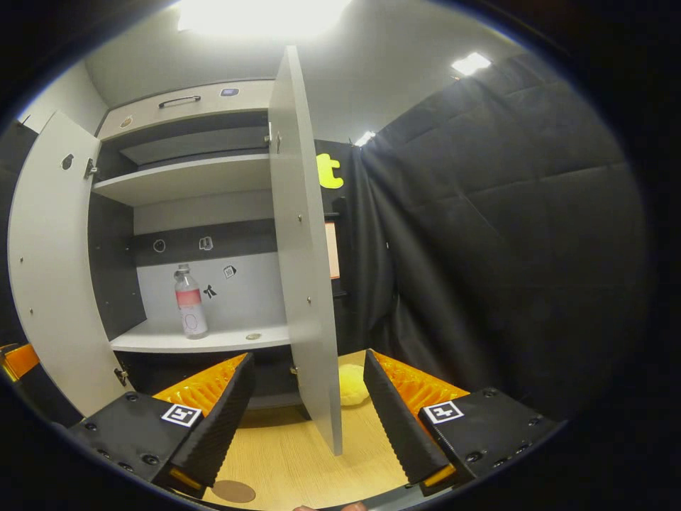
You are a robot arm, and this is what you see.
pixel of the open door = (306, 248)
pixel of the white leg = Not in view
